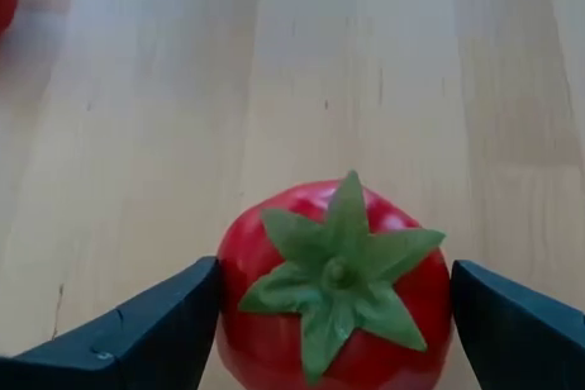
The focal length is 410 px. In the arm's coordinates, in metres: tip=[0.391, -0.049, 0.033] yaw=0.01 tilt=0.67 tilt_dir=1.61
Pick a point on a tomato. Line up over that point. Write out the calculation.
Tomato: pixel (334, 308)
Spot straight below the gripper: (339, 279)
Offset right in the picture ~ -0.002 m
Offset up in the picture ~ -0.009 m
Picture right, in the arm's axes = (cos(yaw), sin(yaw)) = (cos(0.01), sin(0.01)) = (1.000, 0.010)
Picture up, in the arm's axes = (-sin(yaw), cos(yaw)) = (-0.010, 1.000)
Move = offset right * picture right + offset up * picture up = -0.002 * (1.000, 0.010) + (-0.009) * (-0.010, 1.000) = (-0.002, -0.009) m
Goal = tip + move = (0.391, -0.049) + (-0.002, -0.009) = (0.389, -0.058) m
Distance to move = sqrt((-0.002)**2 + (-0.009)**2) = 0.009 m
Lined up to begin with (within 0.02 m)? 0.009 < 0.02, so yes
